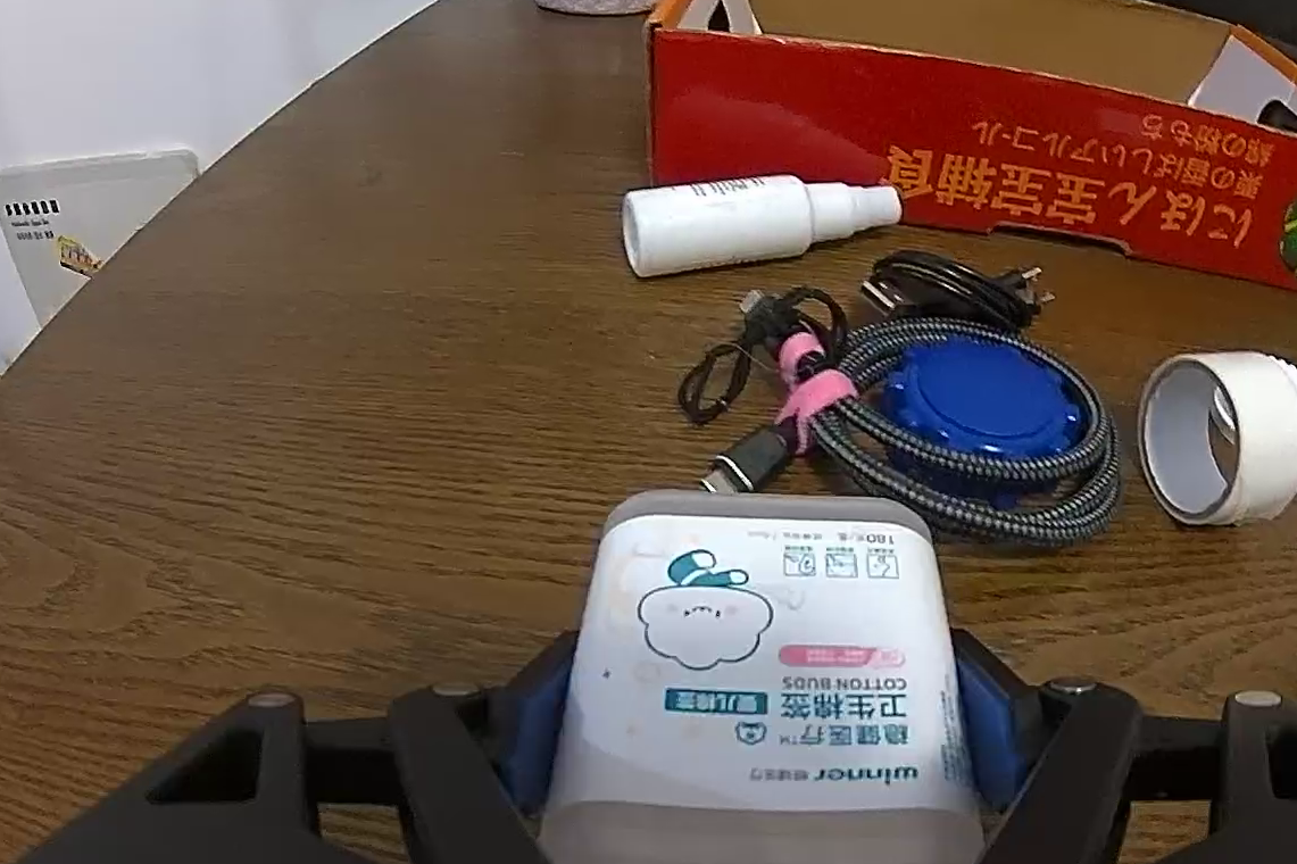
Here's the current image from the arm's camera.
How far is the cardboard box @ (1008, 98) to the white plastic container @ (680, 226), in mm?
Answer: 126
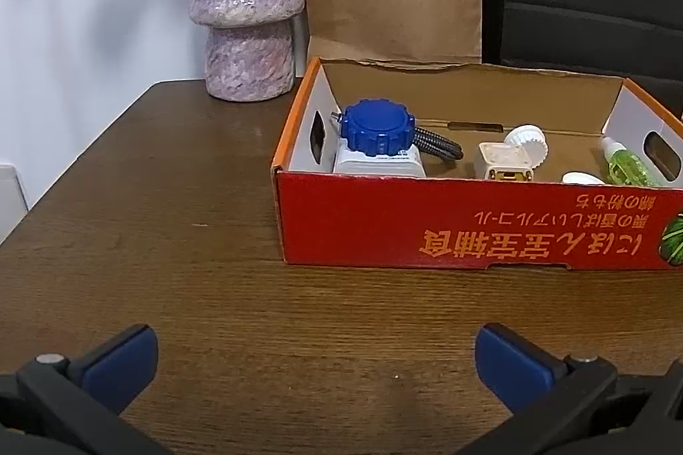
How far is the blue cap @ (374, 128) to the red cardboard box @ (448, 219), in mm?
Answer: 94
